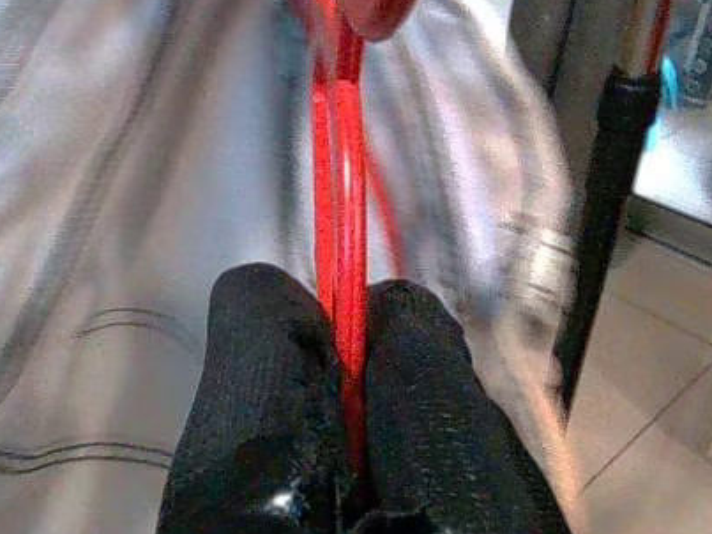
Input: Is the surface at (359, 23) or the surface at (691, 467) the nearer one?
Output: The surface at (359, 23).
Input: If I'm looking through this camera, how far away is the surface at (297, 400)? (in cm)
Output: 6.6 cm.
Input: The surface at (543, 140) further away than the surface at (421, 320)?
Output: Yes.
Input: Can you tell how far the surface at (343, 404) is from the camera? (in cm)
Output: 7.6 cm.
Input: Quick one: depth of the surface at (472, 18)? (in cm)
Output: 10.3 cm.
